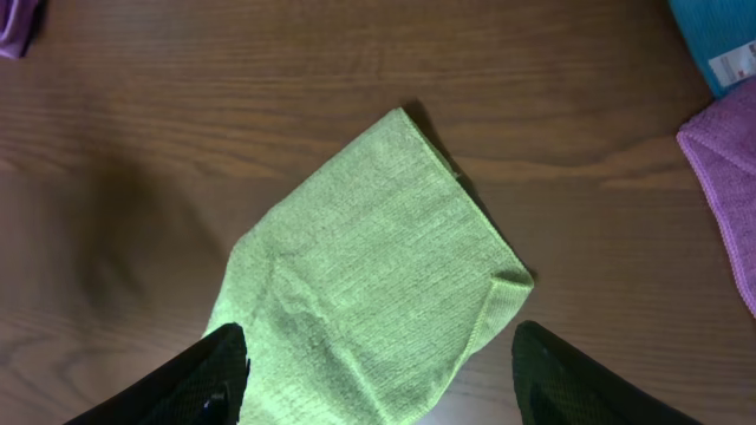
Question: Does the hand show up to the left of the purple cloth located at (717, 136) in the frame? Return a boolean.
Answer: true

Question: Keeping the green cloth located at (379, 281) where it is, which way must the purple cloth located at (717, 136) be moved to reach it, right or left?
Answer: left

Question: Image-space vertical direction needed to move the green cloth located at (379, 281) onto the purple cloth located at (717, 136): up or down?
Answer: up

